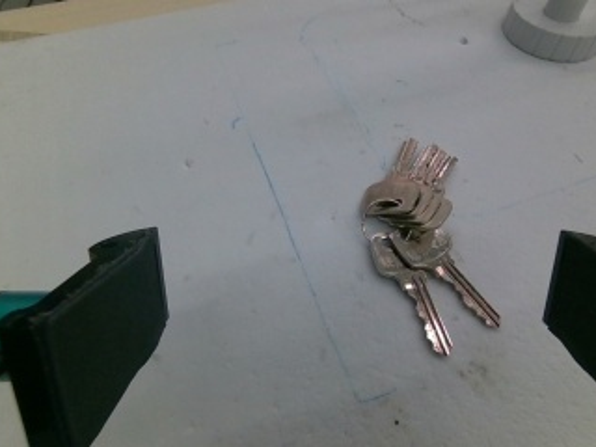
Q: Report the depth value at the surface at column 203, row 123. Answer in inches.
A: 8.2 inches
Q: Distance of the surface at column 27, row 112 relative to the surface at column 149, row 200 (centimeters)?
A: 9.7 centimeters
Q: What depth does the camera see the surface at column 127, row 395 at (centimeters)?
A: 13.8 centimeters
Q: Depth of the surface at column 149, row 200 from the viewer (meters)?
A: 0.183 meters
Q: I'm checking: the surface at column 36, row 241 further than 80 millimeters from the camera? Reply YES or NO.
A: YES
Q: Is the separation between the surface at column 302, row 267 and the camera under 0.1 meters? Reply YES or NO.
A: NO
